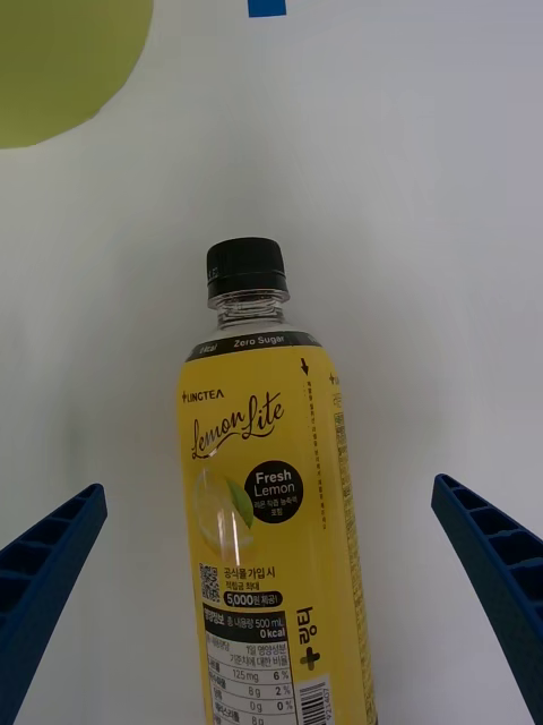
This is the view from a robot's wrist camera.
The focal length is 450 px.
The yellow-labelled bottle @ [273, 531] from the spot at pixel [253, 704], distance? Reply in plain English.

The actual distance between the yellow-labelled bottle @ [273, 531] and the spot at pixel [253, 704] is close to 55 mm.

Guess how far the yellow-labelled bottle @ [273, 531] is from the lens. Reply in plain English.

The yellow-labelled bottle @ [273, 531] sits 141 mm from the camera.

Work out which of the spot at pixel [229, 79] and the spot at pixel [236, 513] is closer to the camera. Reply in plain English.

Looking at the spot at pixel [229, 79] and the spot at pixel [236, 513], what sits nearer the lens is the spot at pixel [236, 513].

Work out how far the spot at pixel [80, 36] is from the camera's viewpoint. Reply in plain English.

Relative to the camera, the spot at pixel [80, 36] sits at a depth of 181 mm.

Please determine how far apart the spot at pixel [502, 383] and the spot at pixel [427, 104] are. Reply in plain English.

distance from the spot at pixel [502, 383] to the spot at pixel [427, 104] is roughly 142 mm

How far does the camera sit from the spot at pixel [427, 104]? Reply in plain English.

The distance between the lens and the spot at pixel [427, 104] is 218 mm.

Estimate depth: the spot at pixel [253, 704]. Reply in plain English.

In camera coordinates, the spot at pixel [253, 704] has a depth of 139 mm.

